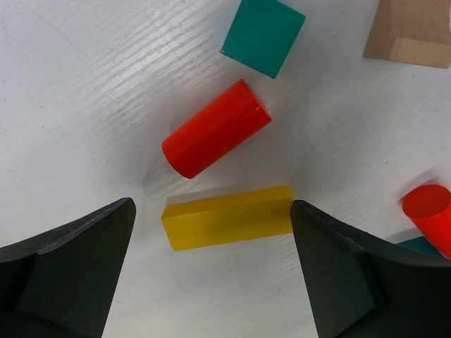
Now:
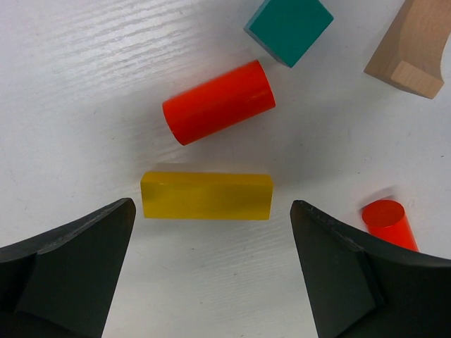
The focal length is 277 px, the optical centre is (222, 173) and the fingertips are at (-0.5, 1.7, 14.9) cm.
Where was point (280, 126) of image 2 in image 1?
[286, 135]
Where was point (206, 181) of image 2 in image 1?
[222, 205]
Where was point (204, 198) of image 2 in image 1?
[225, 222]
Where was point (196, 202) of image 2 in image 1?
[217, 227]
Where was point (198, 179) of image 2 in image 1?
[215, 205]
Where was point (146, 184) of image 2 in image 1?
[168, 220]
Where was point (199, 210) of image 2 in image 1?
[222, 234]
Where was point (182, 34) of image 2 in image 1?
[165, 72]
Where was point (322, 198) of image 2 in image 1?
[351, 196]
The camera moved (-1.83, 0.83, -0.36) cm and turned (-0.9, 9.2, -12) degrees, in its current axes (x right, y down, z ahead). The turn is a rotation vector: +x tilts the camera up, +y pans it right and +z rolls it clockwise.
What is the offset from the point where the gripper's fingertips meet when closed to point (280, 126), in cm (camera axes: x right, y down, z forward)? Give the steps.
Same point in image 1: (286, 135)
Lens distortion: small
Without the rotation = (286, 135) rotated by (0.9, -9.2, 12) degrees = (248, 141)
Shift in x = 248 − 280 = -32 px
Pixels from centre = 248 − 222 = 26 px
Depth = (focal length × move right − pixels from centre × move ahead) ÷ shift = (277 × (-1.83) − 26 × (-0.36)) ÷ (-32) = (-506.91 − (-9.36)) ÷ (-32) = -497.55 ÷ (-32) = 15.5 cm
Right of the camera = (x − centre x) × depth ÷ focal length = (280 − 222) × 15.5 ÷ 277 = 3.2 cm
Down from the camera = (y − centre y) × depth ÷ focal length = (126 − 173) × 15.5 ÷ 277 = -2.6 cm
Offset = (right, down, depth) − fingertips = (3.2, -2.6, 15.5) − (-0.5, 1.7, 14.9) = (3.7, -4.3, 0.6) cm
Would closing now pinch that exact spot? no
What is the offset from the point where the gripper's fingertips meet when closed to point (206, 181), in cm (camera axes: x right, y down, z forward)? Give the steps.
Same point in image 1: (222, 205)
Lens distortion: small
Without the rotation = (222, 205) rotated by (0.9, -9.2, 12) degrees = (171, 196)
Shift in x = 171 − 206 = -35 px
Pixels from centre = 171 − 222 = -51 px
Depth = (focal length × move right − pixels from centre × move ahead) ÷ shift = (277 × (-1.83) − (-51) × (-0.36)) ÷ (-35) = (-506.91 − 18.36) ÷ (-35) = -525.27 ÷ (-35) = 15.0 cm
Right of the camera = (x − centre x) × depth ÷ focal length = (206 − 222) × 15.0 ÷ 277 = -0.9 cm
Down from the camera = (y − centre y) × depth ÷ focal length = (181 − 173) × 15.0 ÷ 277 = 0.4 cm
Offset = (right, down, depth) − fingertips = (-0.9, 0.4, 15.0) − (-0.5, 1.7, 14.9) = (-0.4, -1.3, 0.1) cm
Would closing now pinch that exact spot? maybe
